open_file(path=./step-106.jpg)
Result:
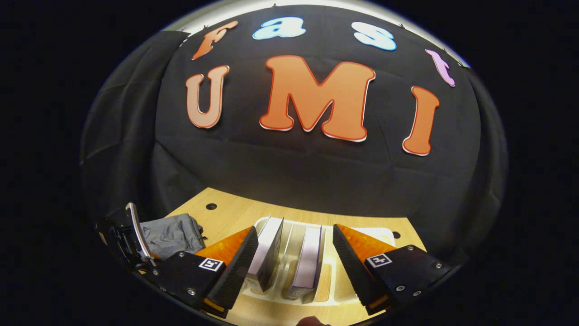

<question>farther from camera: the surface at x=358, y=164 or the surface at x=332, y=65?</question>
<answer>the surface at x=358, y=164</answer>
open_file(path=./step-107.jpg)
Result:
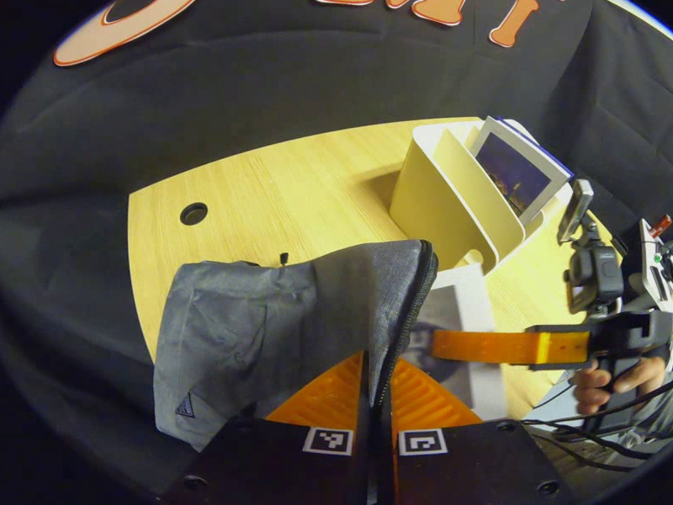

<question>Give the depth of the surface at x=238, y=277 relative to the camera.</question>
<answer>around 34.3 cm</answer>
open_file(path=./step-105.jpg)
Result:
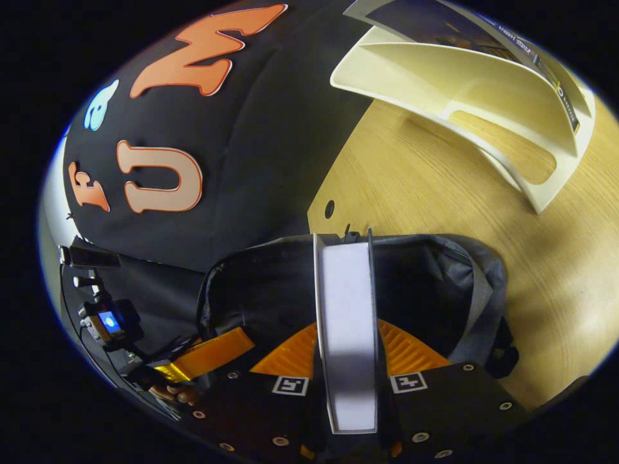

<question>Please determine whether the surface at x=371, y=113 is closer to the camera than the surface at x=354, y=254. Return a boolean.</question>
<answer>false</answer>
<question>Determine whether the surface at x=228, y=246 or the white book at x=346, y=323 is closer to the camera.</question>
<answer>the white book at x=346, y=323</answer>
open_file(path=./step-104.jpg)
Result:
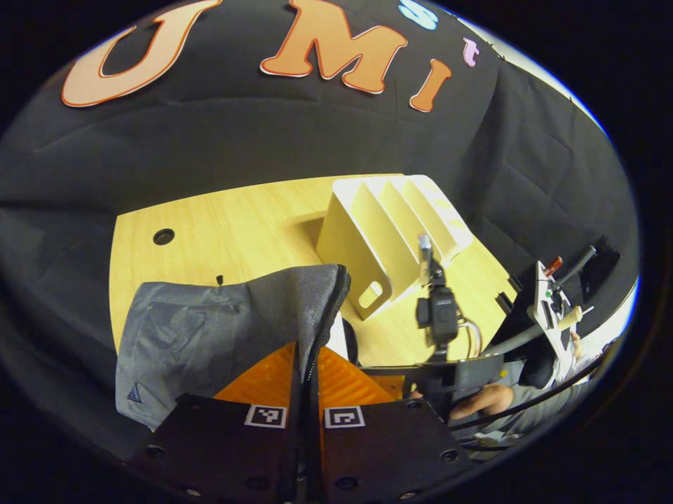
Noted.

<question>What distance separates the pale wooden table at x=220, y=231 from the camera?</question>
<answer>around 47.6 cm</answer>
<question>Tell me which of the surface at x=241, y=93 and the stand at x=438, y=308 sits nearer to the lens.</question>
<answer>the stand at x=438, y=308</answer>
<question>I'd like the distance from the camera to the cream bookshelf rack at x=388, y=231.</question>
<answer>around 44.1 cm</answer>
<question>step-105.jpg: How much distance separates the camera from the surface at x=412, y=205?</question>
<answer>around 27.9 cm</answer>
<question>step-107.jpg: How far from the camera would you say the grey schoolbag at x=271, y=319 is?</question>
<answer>around 32.3 cm</answer>
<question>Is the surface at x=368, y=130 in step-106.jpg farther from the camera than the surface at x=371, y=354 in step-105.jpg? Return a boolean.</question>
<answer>true</answer>
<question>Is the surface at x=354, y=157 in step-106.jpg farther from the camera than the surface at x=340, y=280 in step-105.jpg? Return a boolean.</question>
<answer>true</answer>
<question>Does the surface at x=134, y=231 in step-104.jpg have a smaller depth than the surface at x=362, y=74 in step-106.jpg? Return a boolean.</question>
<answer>false</answer>
